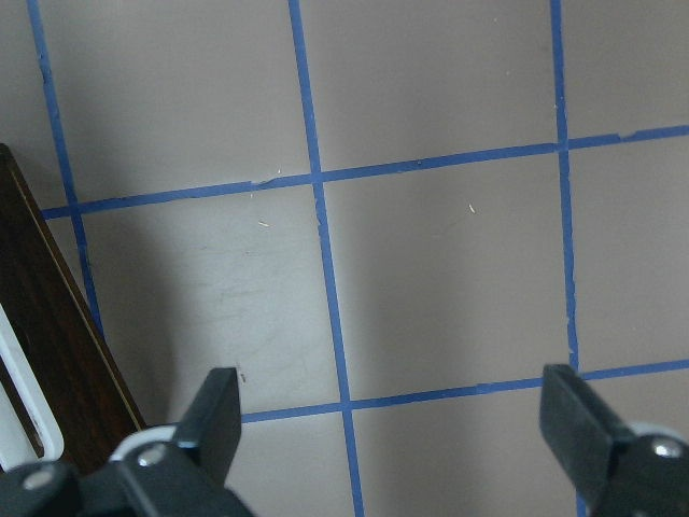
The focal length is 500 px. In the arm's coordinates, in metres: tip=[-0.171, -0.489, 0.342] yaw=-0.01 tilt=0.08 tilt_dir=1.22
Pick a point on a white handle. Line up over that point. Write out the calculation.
White handle: at (15, 446)
Spot straight below the gripper: (364, 250)
Gap right in the picture ≈ -0.237 m
Gap up in the picture ≈ -0.106 m
Picture right, in the arm's axes = (cos(yaw), sin(yaw)) = (cos(-0.01), sin(-0.01)) = (1.000, -0.010)
Picture up, in the arm's axes = (-sin(yaw), cos(yaw)) = (0.010, 1.000)
Move = gap right × picture right + gap up × picture up = -0.237 × (1.000, -0.010) + (-0.106) × (0.010, 1.000) = (-0.238, -0.104) m
Target = tip + move = (-0.171, -0.489) + (-0.238, -0.104) = (-0.409, -0.593) m
Distance to move = √((-0.238)² + (-0.104)²) = 0.260 m
Lined up before the move (within 0.02 m)? 0.260 ≥ 0.02, so no
